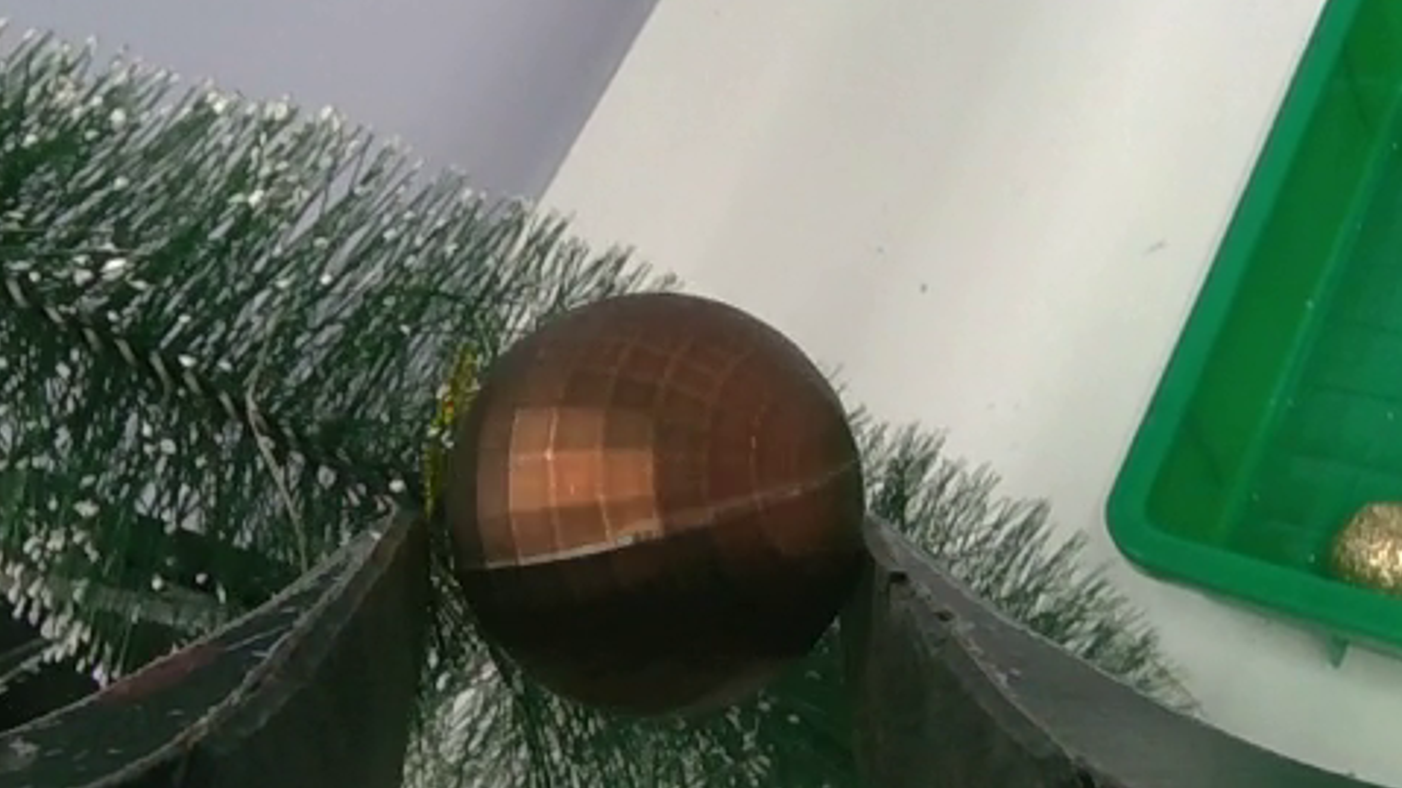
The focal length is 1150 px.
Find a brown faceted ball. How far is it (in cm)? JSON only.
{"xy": [654, 496], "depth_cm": 12.7}
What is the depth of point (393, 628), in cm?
12.7
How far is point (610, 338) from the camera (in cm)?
13.7
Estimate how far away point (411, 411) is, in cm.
15.7
